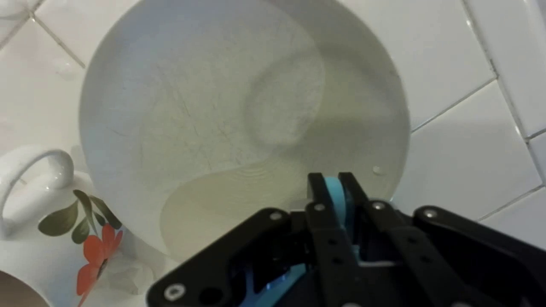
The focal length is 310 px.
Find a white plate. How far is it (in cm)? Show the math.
Position in the image: (243, 91)
Edge pixels: (84, 153), (391, 61)
Apparent size = √((391 - 84)² + (153 - 61)²) = 320 px
Actual size ≈ 20.4 cm
Distance from the camera = focal length × actual size / apparent size = 310 × 20.4 / 320 = 19.8 cm
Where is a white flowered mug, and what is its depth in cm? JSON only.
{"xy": [61, 228], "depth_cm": 19.8}
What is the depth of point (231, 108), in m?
0.222
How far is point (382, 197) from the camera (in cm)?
22.9
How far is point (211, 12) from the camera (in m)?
0.187
